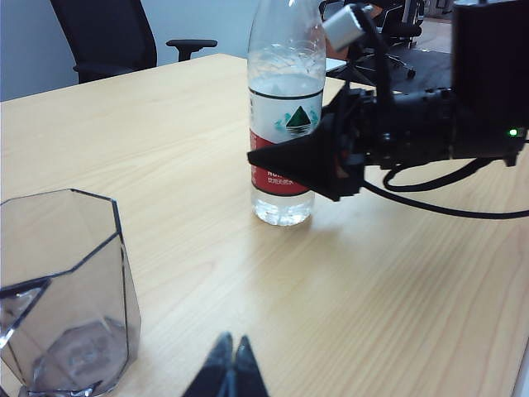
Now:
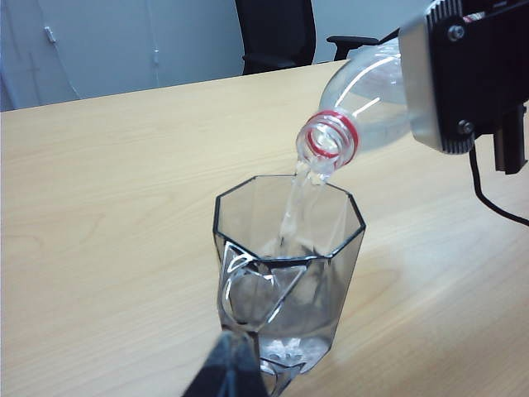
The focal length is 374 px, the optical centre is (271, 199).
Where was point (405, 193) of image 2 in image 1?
[225, 186]
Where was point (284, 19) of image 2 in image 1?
[116, 25]
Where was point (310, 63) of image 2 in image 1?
[155, 68]
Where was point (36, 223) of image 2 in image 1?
out of view
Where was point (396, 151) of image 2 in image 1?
[219, 148]
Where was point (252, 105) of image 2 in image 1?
[70, 119]
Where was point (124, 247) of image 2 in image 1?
out of view
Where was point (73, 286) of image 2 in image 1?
out of view
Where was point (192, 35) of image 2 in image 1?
[12, 50]
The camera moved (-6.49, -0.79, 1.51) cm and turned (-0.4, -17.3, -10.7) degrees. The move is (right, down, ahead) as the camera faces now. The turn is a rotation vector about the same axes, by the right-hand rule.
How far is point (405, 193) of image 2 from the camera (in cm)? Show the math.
Match in image 1: (225, 186)
Lens distortion: small
Corrected for the turn = (225, 186) rotated by (0.4, 17.3, 10.7) degrees = (342, 186)
Shift in x = 342 - 405 = -63 px
Pixels from centre = 342 - 271 = 71 px
Depth = (focal length * move right - pixels from centre * move ahead) / shift = (374 * (-6.49) - 71 * 1.51) / (-63) = (-2427.26 - 107.21) / (-63) = -2534.47 / (-63) = 40.2 cm
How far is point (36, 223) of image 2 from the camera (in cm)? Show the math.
Match in image 1: out of view, so can't triangulate
Depth by eye ~ 35.7 cm
